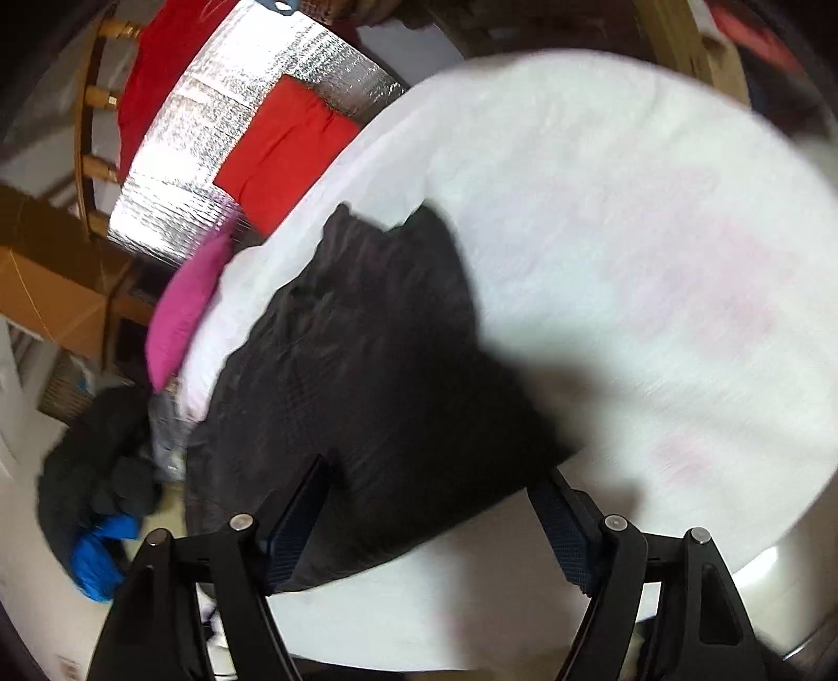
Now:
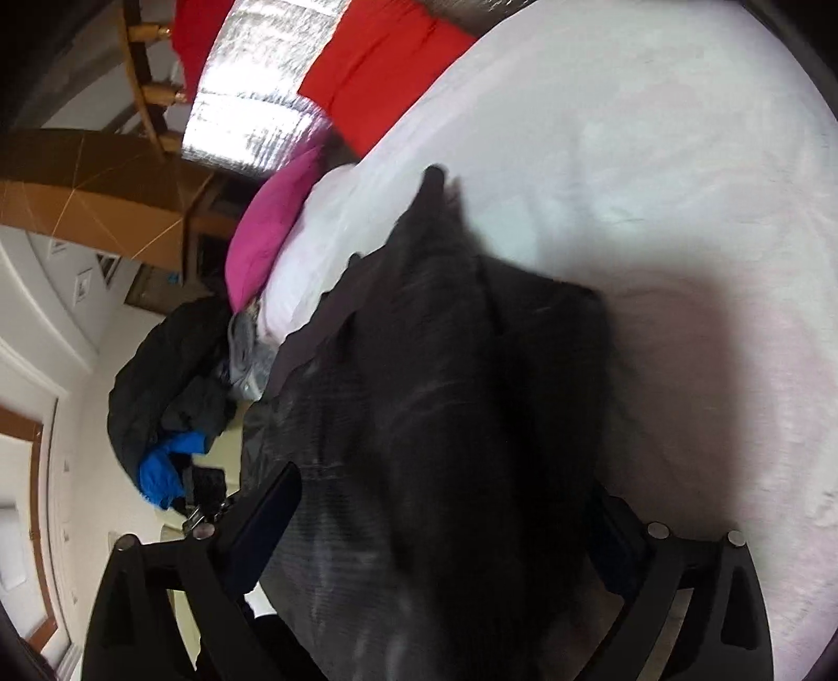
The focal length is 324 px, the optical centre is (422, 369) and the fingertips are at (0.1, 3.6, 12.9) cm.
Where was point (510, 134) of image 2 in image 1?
[391, 175]
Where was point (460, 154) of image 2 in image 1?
[359, 197]
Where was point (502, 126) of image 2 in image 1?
[385, 173]
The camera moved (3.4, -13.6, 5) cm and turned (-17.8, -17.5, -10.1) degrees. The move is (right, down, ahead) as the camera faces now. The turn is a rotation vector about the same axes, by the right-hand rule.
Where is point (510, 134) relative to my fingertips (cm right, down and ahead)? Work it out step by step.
In image 1: (391, 175)
Lens distortion: large, but it mostly cancels out here
Corrected for the turn = (391, 175) rotated by (17.8, 17.5, 10.1) degrees = (556, -7)
Parallax in y = -7 − 134 = -141 px
Pixels from centre = -7 − 369 = -376 px
Depth = (focal length × move down − pixels from centre × move ahead) / parallax = (324 × (-13.6) − (-376) × 5) / (-141) = (-4406.4 − (-1880)) / (-141) = -2526.4 / (-141) = 17.9 cm
Right of the camera ≈ 6.2 cm
Down from the camera ≈ -16.7 cm
Offset = (right, down, depth) − fingertips = (6.2, -16.7, 17.9) − (0.1, 3.6, 12.9) = (6.1, -20.3, 5.0) cm
Is that point where the fingertips would close? no
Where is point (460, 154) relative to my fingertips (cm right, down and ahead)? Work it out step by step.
In image 1: (359, 197)
Lens distortion: large, but it mostly cancels out here
Corrected for the turn = (359, 197) rotated by (17.8, 17.5, 10.1) degrees = (506, 34)
Parallax in y = 34 − 154 = -120 px
Pixels from centre = 34 − 369 = -335 px
Depth = (focal length × move down − pixels from centre × move ahead) / parallax = (324 × (-13.6) − (-335) × 5) / (-120) = (-4406.4 − (-1675)) / (-120) = -2731.4 / (-120) = 22.8 cm
Right of the camera ≈ 3.2 cm
Down from the camera ≈ -18.1 cm
Offset = (right, down, depth) − fingertips = (3.2, -18.1, 22.8) − (0.1, 3.6, 12.9) = (3.1, -21.7, 9.9) cm
Is that point where the fingertips would close? no
